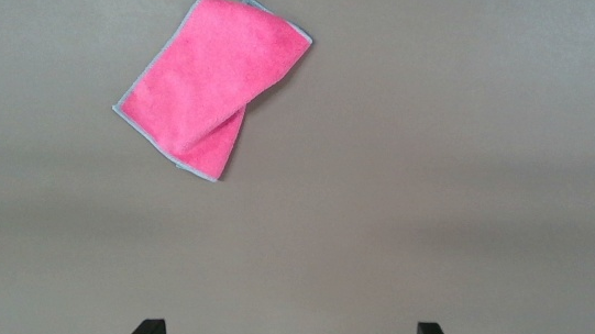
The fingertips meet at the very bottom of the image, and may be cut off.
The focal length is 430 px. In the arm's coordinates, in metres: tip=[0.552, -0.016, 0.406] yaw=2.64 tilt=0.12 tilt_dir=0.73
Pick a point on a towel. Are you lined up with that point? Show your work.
Towel: pixel (231, 48)
Spot straight below the gripper: (324, 151)
Gap right in the image ~ -0.114 m
Gap up in the image ~ 0.131 m
Image right, in the arm's axes = (cos(yaw), sin(yaw)) = (cos(2.64), sin(2.64)) = (-0.877, 0.481)
Image up, in the arm's axes = (-sin(yaw), cos(yaw)) = (-0.481, -0.877)
Move = gap right * image right + gap up * image up = -0.114 * (-0.877, 0.481) + 0.131 * (-0.481, -0.877) = (0.037, -0.170) m
New position = tip + move = (0.552, -0.016) + (0.037, -0.170) = (0.589, -0.186) m
Length of the move = sqrt(0.037**2 + (-0.170)**2) = 0.174 m
Lined up (within 0.02 m)? 0.174 >= 0.02, so no
